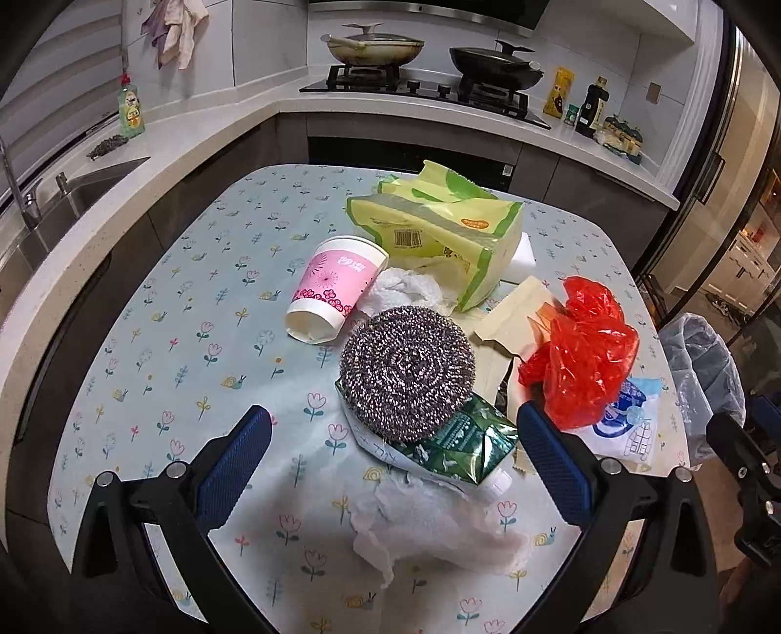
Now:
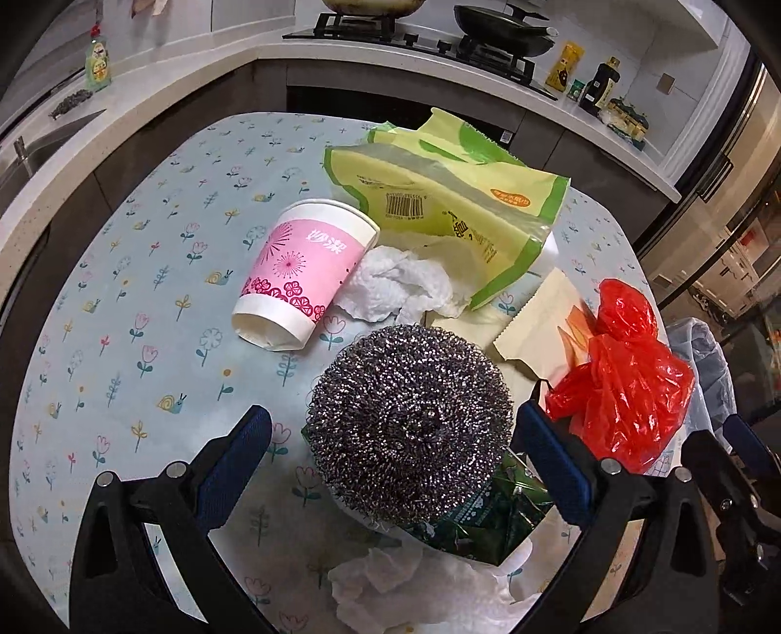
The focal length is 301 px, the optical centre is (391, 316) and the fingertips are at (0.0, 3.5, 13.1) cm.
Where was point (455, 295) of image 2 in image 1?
[445, 298]
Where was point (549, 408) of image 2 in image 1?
[522, 377]
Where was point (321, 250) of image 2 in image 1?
[348, 270]
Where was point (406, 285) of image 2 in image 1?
[409, 294]
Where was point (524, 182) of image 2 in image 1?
[489, 210]
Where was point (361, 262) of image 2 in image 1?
[376, 278]
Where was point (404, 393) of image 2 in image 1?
[397, 342]
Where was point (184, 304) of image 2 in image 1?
[243, 314]
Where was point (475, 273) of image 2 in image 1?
[459, 281]
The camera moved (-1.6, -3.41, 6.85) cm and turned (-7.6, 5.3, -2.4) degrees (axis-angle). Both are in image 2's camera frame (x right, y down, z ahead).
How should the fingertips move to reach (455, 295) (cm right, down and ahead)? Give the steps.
Match in image 1: (445, 298)
Lens distortion: small
Without the rotation = (445, 298) rotated by (7.6, -5.3, 2.4) degrees = (419, 260)
Parallax in x = 419 - 455 = -36 px
Pixels from centre = 419 - 391 = 28 px
Depth = (focal length * move right - pixels from centre * move ahead) / parallax = (301 * (-1.6) - 28 * 6.85) / (-36) = (-481.6 - 191.8) / (-36) = -673.4 / (-36) = 18.7 cm
Right of the camera = (x - centre x) * depth / focal length = (455 - 391) * 18.7 / 301 = 4.0 cm
Down from the camera = (y - centre y) * depth / focal length = (295 - 316) * 18.7 / 301 = -1.3 cm
From the fingertips = (right, down, depth) - fingertips = (4.0, -1.3, 18.7) - (0.0, 3.5, 13.1) = (4.0, -4.8, 5.6) cm
Between the fingers? no
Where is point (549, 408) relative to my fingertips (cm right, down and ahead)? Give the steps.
Match in image 1: (522, 377)
Lens distortion: too large to triangulate
Estimated depth: about 15.4 cm
Right of the camera: about 9.3 cm
Down from the camera: about 5.4 cm
From the fingertips = (right, down, depth) - fingertips = (9.3, 5.4, 15.4) - (0.0, 3.5, 13.1) = (9.3, 1.9, 2.3) cm
Between the fingers? no
